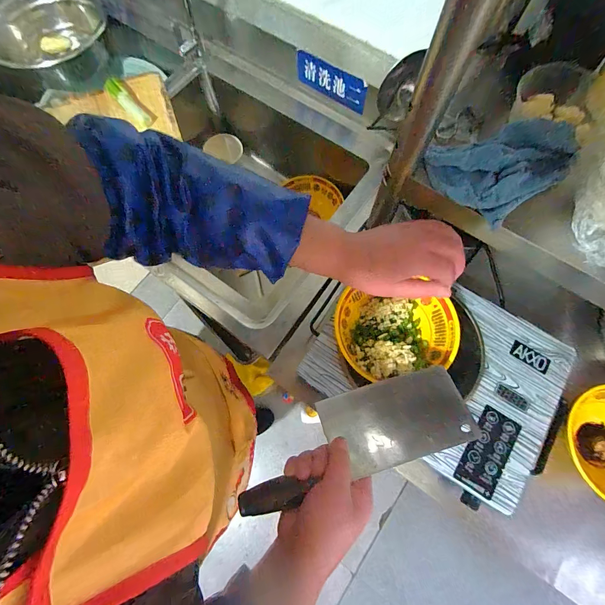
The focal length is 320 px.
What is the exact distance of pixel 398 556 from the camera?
1125 millimetres

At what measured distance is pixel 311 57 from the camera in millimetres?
671

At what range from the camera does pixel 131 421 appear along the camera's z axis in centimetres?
16.6

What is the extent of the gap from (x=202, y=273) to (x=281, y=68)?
1.694 ft

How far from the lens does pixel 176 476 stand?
196 mm

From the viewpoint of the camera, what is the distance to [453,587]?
1.10 metres

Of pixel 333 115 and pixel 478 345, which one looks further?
pixel 333 115

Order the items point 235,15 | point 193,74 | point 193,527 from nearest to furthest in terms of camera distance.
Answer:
point 193,527
point 235,15
point 193,74

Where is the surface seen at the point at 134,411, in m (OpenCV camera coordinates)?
(-0.091, 0.059, 0.170)

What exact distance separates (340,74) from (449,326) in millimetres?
575

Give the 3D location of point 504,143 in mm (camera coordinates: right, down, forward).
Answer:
(233, -184, 364)

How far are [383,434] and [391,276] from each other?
0.18 meters

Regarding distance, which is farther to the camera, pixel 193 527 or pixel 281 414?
pixel 281 414

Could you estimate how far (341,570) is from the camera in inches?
43.55

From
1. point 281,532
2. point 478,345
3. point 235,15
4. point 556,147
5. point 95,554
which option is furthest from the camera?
point 235,15

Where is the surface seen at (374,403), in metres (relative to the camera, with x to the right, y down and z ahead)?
(0.086, 0.121, 0.376)

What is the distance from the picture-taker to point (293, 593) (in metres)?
0.27

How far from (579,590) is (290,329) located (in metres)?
0.58

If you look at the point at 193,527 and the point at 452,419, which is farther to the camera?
the point at 452,419

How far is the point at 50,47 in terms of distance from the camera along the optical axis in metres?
0.88

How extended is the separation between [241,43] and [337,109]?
0.27m

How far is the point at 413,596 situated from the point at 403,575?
70mm

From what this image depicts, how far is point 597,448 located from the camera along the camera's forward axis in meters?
0.51
